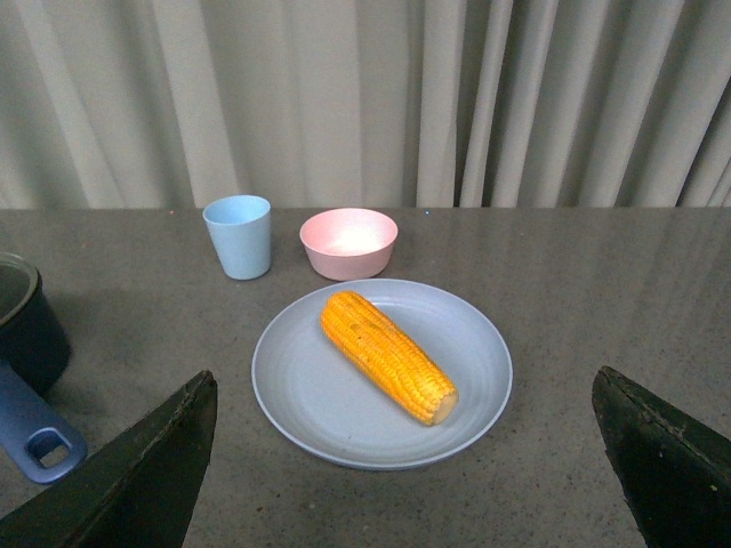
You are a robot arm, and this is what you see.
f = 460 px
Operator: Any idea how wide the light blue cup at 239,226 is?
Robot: 0.066 m.
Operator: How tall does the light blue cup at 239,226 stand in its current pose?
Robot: 0.081 m.
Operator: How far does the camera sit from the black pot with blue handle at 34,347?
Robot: 0.383 m.
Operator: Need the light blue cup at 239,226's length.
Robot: 0.102 m.
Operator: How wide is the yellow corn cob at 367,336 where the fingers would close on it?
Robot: 0.047 m.
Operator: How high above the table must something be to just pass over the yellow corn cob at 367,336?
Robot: 0.052 m.
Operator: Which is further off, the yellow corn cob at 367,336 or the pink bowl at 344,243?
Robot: The pink bowl.
